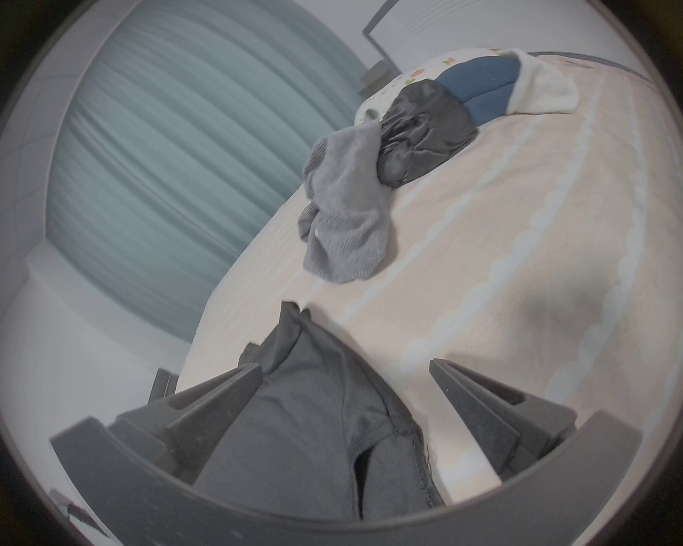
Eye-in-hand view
I need to know if the spot at pixel (324, 295) is closer than 0.6 m to the camera.
A: Yes
B: No
A
I need to know if the spot at pixel (195, 134) is closer than 0.6 m to the camera.
A: No
B: Yes
A
I need to know if the spot at pixel (207, 278) is closer than 4 m to the camera.
A: Yes
B: No
A
I need to know if the spot at pixel (340, 115) is closer than 0.54 m to the camera.
A: Yes
B: No
B
I need to know if the spot at pixel (408, 358) is closer than 0.06 m to the camera.
A: Yes
B: No
B
I need to know if the spot at pixel (303, 134) is closer than 2 m to the camera.
A: No
B: Yes
B
The spot at pixel (189, 183) — depth?
A: 0.517 m
B: 1.001 m
C: 0.267 m
D: 1.939 m
B
I'd like to know the distance between the spot at pixel (408, 358) and the spot at pixel (324, 295).
A: 0.132 m
B: 0.063 m
A
